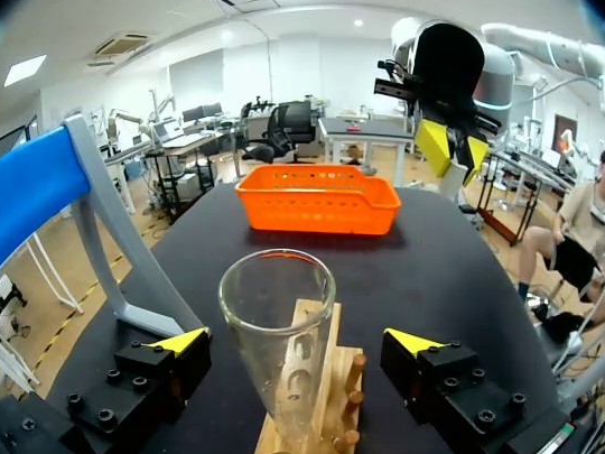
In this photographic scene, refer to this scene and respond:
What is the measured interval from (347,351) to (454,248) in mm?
308

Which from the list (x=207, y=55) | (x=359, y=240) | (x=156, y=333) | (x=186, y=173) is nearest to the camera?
(x=156, y=333)

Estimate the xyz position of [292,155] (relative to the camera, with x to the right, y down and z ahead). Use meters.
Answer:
(-0.118, -0.931, 2.988)

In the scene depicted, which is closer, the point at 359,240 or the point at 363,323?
the point at 363,323

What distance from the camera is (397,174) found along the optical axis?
1.815 meters

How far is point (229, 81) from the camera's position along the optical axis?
449.8 centimetres

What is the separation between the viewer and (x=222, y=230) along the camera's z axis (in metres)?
0.459

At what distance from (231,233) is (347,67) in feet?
16.657

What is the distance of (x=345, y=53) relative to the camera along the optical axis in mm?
3937

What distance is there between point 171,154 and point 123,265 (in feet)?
3.293

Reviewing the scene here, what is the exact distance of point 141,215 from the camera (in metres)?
2.332

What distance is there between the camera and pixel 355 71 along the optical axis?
162.23 inches

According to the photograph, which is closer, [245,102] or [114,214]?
[114,214]

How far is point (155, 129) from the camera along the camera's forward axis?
1.673m

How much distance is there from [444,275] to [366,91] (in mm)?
5095

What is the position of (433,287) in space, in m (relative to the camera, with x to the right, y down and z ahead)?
(0.194, 0.086, 0.306)

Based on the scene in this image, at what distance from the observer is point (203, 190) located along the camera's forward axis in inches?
99.82
